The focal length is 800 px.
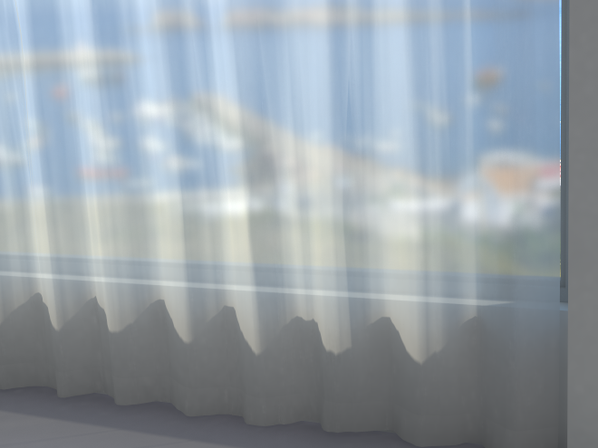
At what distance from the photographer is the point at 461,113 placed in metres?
2.54

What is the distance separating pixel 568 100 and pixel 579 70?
27 cm

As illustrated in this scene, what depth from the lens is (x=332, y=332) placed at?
2.81 metres

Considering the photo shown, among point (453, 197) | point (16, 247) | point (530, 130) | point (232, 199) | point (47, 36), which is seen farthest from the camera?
point (16, 247)

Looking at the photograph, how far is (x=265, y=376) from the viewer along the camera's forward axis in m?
2.97

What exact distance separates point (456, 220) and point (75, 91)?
162 centimetres

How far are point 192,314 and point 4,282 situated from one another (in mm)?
975

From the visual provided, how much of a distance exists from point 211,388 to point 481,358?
109 centimetres

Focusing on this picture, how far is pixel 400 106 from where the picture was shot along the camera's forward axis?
2.59m

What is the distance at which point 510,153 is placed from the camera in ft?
7.96

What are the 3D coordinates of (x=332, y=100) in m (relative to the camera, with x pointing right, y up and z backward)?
(0.11, 0.41, -2.68)

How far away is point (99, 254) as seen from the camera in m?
3.32

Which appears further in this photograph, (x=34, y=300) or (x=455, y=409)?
(x=34, y=300)

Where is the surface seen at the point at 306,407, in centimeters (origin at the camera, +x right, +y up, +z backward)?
(3, -69, -300)

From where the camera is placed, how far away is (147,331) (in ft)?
10.8

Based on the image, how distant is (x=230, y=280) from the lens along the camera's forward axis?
10.1ft

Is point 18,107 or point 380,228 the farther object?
point 18,107

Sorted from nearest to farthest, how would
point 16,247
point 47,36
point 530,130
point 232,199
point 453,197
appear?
point 530,130 → point 453,197 → point 232,199 → point 47,36 → point 16,247

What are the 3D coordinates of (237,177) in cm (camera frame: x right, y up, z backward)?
(-22, 16, -291)

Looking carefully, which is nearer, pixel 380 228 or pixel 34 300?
pixel 380 228

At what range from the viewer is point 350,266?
2.76 m

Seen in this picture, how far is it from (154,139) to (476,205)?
127cm

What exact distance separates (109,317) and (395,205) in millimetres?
1316
